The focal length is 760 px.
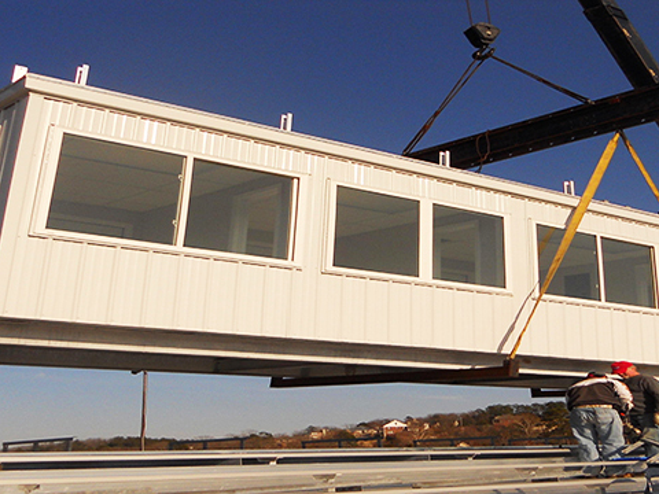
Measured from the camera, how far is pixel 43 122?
7.62 meters

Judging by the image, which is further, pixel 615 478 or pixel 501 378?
pixel 501 378

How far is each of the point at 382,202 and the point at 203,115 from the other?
2409 millimetres

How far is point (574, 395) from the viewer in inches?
320

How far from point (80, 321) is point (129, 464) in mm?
1907

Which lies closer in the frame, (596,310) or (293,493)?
(293,493)

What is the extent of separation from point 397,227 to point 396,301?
1009mm

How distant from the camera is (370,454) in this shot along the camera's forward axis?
8910mm

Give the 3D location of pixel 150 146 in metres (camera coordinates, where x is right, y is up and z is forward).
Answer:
(-1.84, 1.04, 7.99)

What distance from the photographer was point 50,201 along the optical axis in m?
7.49

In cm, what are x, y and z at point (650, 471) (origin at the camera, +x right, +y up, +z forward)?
(270, -189, 622)

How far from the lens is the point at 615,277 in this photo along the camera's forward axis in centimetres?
1089

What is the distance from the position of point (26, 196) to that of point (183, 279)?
5.39 feet

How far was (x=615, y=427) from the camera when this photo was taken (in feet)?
25.9

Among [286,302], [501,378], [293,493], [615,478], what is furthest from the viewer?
[501,378]

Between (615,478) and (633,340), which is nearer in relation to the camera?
(615,478)

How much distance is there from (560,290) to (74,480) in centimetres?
715

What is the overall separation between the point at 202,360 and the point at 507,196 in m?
4.58

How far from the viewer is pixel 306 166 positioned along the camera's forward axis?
8.83 m

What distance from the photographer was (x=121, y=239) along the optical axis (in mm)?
7641

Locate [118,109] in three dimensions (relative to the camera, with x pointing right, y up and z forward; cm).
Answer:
(-215, 142, 796)

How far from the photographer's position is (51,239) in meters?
7.34

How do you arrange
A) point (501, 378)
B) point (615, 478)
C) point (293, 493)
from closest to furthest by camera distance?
point (293, 493), point (615, 478), point (501, 378)
